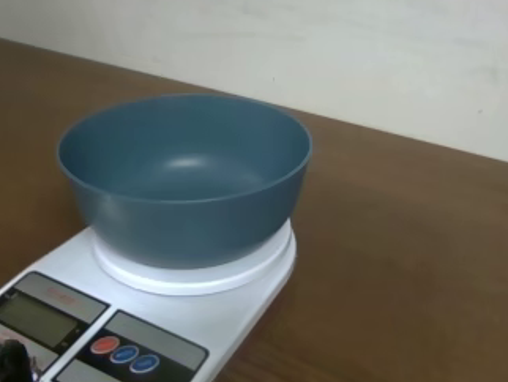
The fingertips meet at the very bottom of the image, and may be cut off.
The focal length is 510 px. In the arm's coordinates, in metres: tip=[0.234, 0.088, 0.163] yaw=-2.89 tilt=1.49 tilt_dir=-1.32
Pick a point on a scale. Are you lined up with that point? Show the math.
Scale: at (131, 329)
Going straight down, the gripper lands: below the picture
Error right in the picture ≈ -0.082 m
Error up in the picture ≈ 0.157 m
Picture right, in the arm's axes = (cos(yaw), sin(yaw)) = (cos(-2.89), sin(-2.89)) = (-0.969, -0.249)
Picture up, in the arm's axes = (-sin(yaw), cos(yaw)) = (0.249, -0.969)
Move = error right * picture right + error up * picture up = -0.082 * (-0.969, -0.249) + 0.157 * (0.249, -0.969) = (0.119, -0.132) m
Goal = tip + move = (0.234, 0.088) + (0.119, -0.132) = (0.353, -0.044) m
Length of the move = sqrt(0.119^2 + (-0.132)^2) = 0.178 m
Lined up (within 0.02 m)? 0.178 >= 0.02, so no
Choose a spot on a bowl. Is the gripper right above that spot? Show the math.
Bowl: at (183, 163)
Going straight down, the gripper lands: below the picture
Error right in the picture ≈ -0.078 m
Error up in the picture ≈ 0.312 m
Picture right, in the arm's axes = (cos(yaw), sin(yaw)) = (cos(-2.89), sin(-2.89)) = (-0.969, -0.249)
Picture up, in the arm's axes = (-sin(yaw), cos(yaw)) = (0.249, -0.969)
Move = error right * picture right + error up * picture up = -0.078 * (-0.969, -0.249) + 0.312 * (0.249, -0.969) = (0.153, -0.283) m
Goal = tip + move = (0.234, 0.088) + (0.153, -0.283) = (0.387, -0.195) m
Length of the move = sqrt(0.153^2 + (-0.283)^2) = 0.322 m
Lined up (within 0.02 m)? 0.322 >= 0.02, so no
